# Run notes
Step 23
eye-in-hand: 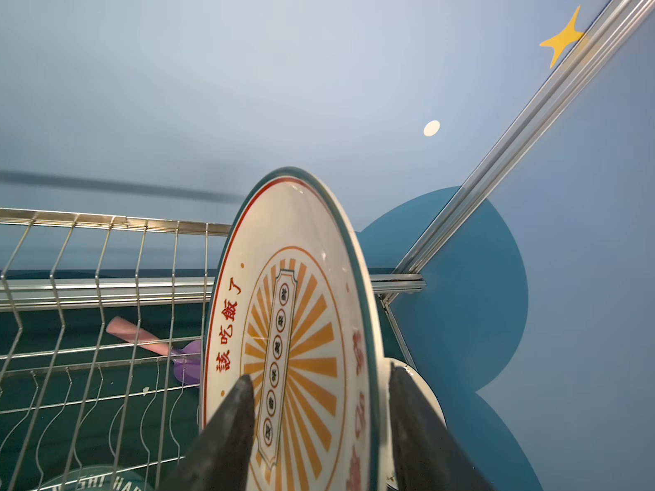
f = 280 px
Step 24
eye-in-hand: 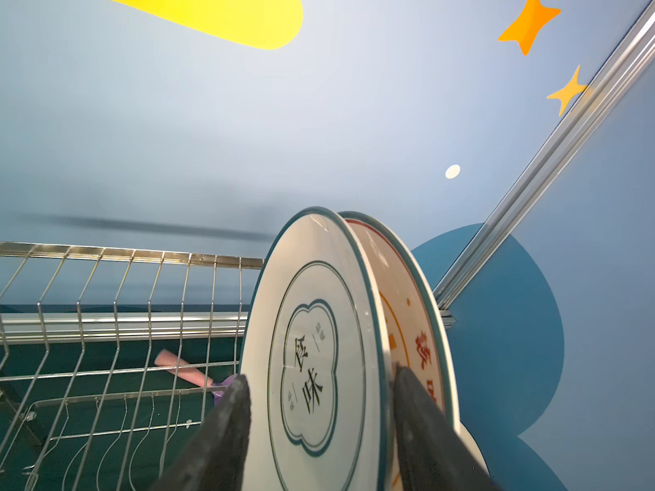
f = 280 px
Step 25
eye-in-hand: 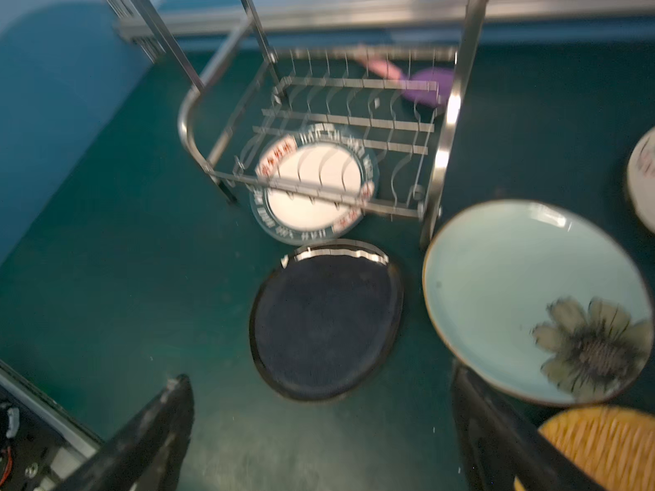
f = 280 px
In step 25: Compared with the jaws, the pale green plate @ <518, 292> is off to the right.
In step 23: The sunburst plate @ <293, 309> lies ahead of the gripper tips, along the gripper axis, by 5.9 centimeters.
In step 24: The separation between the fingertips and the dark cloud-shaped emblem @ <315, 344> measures 8.5 centimeters.
